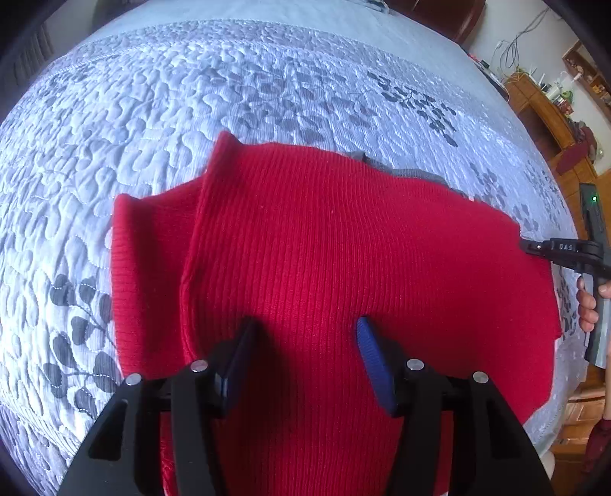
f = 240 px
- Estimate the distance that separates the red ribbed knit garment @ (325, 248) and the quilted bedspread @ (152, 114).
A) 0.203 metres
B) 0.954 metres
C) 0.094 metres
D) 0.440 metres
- A
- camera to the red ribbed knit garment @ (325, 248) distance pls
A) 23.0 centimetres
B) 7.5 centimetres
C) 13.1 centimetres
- C
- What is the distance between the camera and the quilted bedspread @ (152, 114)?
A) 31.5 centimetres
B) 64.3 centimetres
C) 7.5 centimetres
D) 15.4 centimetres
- D
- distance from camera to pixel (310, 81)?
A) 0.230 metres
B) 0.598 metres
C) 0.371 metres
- A
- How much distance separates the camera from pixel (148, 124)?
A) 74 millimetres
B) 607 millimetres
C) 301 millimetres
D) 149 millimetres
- D
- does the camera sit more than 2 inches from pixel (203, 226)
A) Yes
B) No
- A
